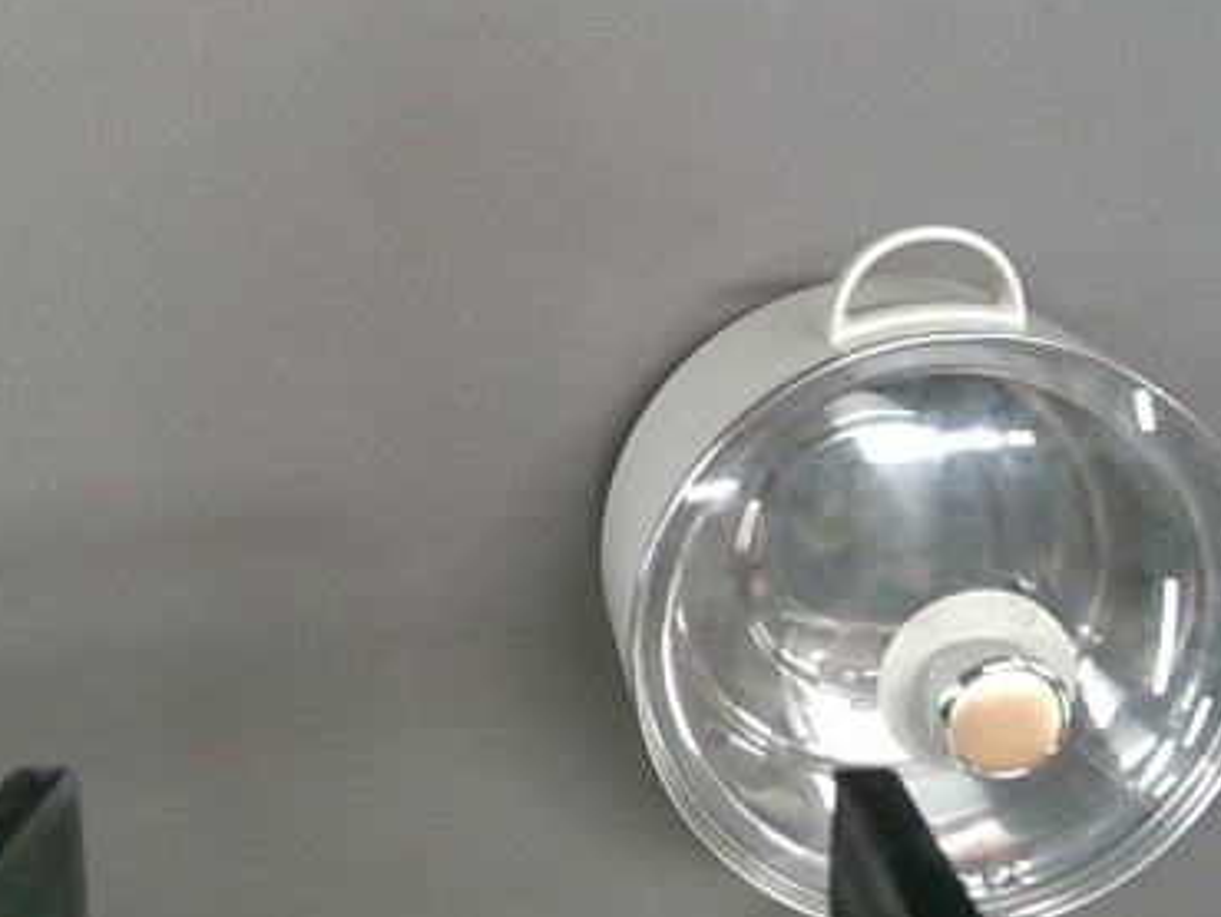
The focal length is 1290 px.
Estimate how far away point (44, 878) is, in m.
0.14
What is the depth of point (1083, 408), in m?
0.50
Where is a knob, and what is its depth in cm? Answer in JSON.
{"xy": [994, 713], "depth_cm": 41.9}
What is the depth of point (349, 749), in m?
0.62
